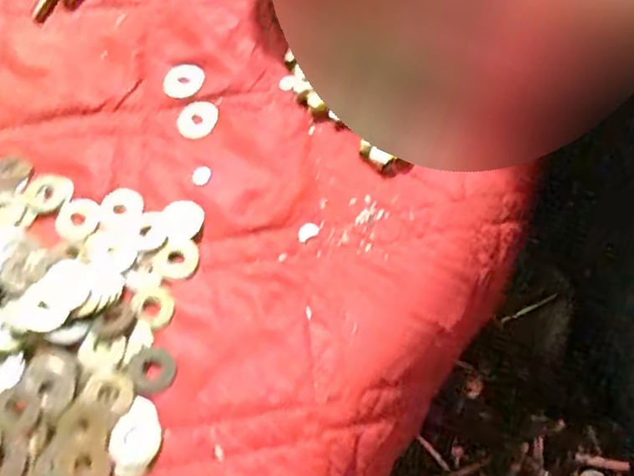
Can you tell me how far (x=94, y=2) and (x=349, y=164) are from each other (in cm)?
22.6

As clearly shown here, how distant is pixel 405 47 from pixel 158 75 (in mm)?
164

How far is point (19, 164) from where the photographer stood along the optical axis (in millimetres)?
413

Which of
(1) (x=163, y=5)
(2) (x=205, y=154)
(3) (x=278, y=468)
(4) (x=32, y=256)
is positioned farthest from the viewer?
(1) (x=163, y=5)

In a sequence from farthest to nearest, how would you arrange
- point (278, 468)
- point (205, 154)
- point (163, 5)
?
point (163, 5), point (205, 154), point (278, 468)

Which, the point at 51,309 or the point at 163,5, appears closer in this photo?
the point at 51,309

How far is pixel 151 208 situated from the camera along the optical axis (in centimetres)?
39.1

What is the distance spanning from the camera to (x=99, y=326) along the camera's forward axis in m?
0.357

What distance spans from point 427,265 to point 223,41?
8.12 inches

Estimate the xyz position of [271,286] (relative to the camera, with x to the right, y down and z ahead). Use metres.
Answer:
(-0.025, 0.027, 0.371)

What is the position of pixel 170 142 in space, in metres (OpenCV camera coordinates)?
(-0.092, -0.060, 0.419)

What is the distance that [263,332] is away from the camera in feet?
1.179

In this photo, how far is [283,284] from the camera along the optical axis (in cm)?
37.2

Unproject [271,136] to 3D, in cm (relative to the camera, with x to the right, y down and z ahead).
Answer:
(-2.9, -6.4, 41.9)

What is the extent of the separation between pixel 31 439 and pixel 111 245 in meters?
0.108

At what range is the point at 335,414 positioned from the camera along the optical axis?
344 mm

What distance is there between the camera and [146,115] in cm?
42.8

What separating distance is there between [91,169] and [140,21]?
0.123 meters

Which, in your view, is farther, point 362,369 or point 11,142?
point 11,142

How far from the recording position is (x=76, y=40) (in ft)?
1.508

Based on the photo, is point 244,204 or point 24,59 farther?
point 24,59

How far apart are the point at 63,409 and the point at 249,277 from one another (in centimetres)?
11.6

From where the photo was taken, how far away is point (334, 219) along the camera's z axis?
1.283 ft
